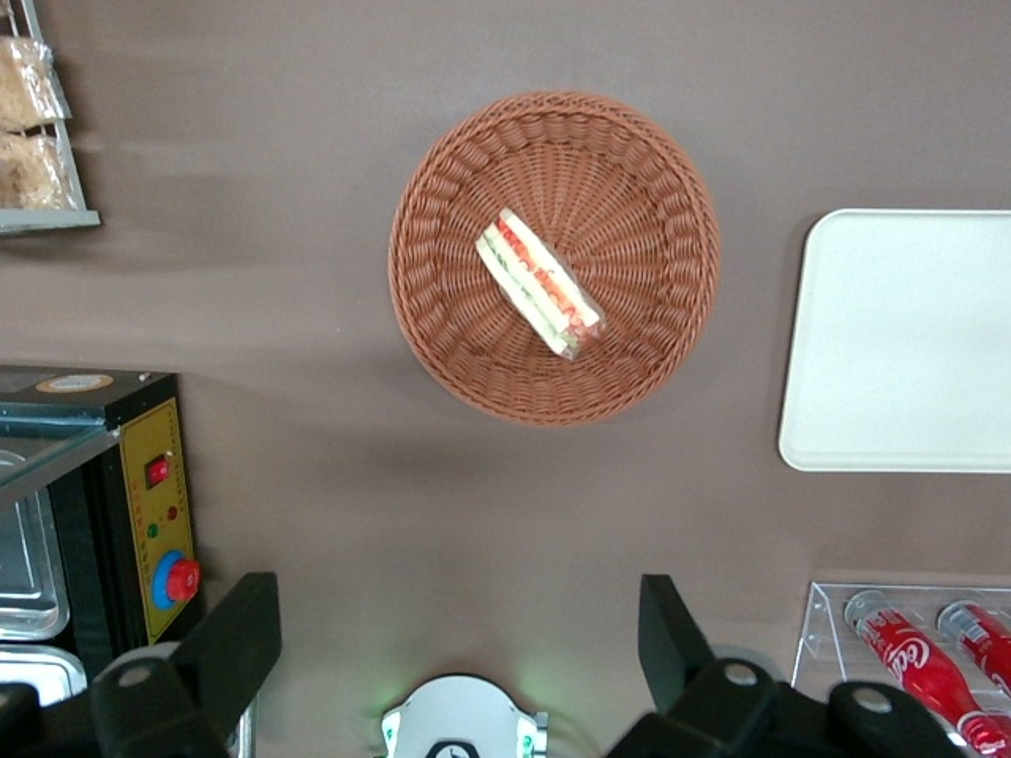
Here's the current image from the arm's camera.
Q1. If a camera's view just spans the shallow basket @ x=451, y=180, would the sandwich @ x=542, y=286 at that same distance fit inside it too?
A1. Yes

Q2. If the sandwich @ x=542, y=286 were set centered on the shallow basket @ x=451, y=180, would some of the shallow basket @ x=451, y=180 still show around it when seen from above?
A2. Yes

